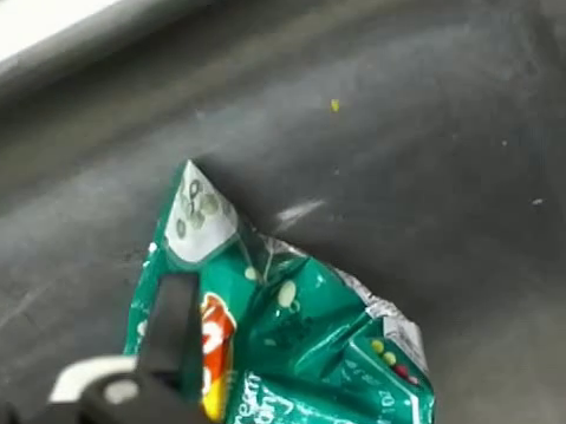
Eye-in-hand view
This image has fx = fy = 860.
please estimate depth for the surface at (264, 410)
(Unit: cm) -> 33.2 centimetres
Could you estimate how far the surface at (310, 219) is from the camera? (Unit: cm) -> 36.4 centimetres
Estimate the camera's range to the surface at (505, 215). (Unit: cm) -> 35.7 centimetres
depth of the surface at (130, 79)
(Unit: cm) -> 34.7 centimetres
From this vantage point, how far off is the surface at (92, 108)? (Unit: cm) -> 35.2 centimetres
